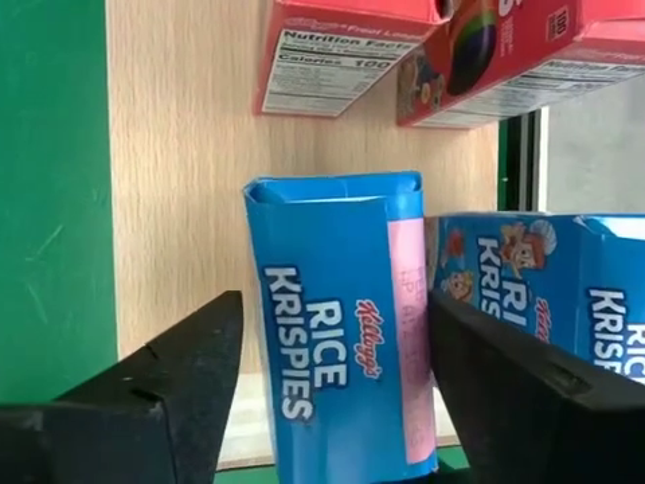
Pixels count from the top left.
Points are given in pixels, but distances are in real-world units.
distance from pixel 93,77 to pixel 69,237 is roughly 124 millimetres
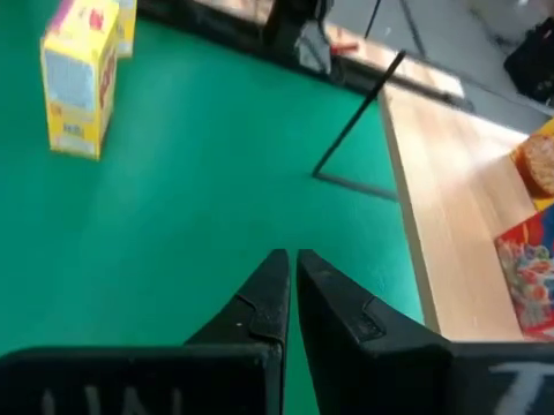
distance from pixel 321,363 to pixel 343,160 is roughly 434 millimetres
